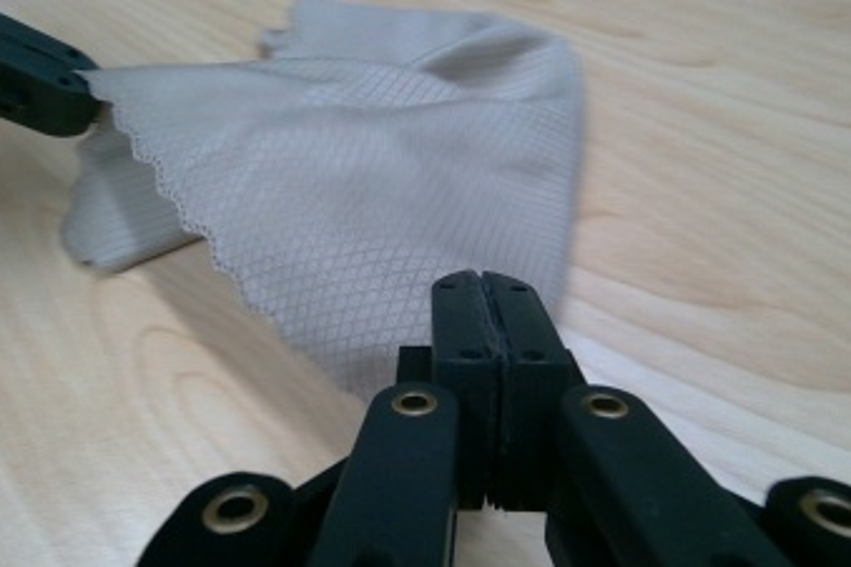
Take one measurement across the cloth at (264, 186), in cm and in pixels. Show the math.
Actual size ≈ 15.8 cm
Endpoints: (83, 166), (572, 221)
Size in pixels = √((572 - 83)² + (221 - 166)²) = 492 px
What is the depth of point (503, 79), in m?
0.21
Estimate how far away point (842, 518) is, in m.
0.06
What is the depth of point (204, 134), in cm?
13.8
